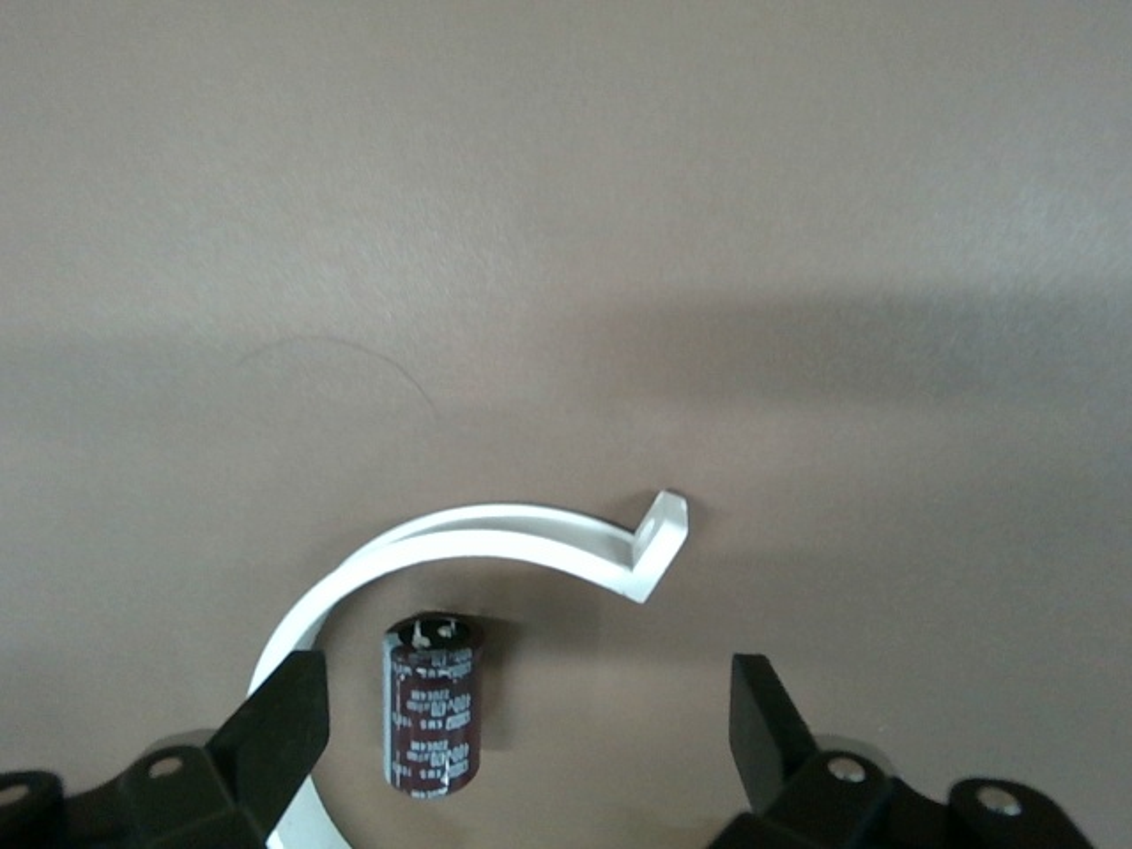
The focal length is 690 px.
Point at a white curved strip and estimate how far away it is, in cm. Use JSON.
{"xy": [513, 529], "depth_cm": 19.4}
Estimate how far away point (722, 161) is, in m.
0.191
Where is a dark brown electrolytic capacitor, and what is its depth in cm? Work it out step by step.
Pixel: (434, 703)
Opposite edges: (432, 614), (432, 798)
Apparent size = 798 - 614 = 184 px
Actual size: about 5.3 cm
Depth = focal length * actual size / apparent size = 690 * 5.3 / 184 = 19.9 cm
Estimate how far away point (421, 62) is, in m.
0.192
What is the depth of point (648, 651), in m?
0.218
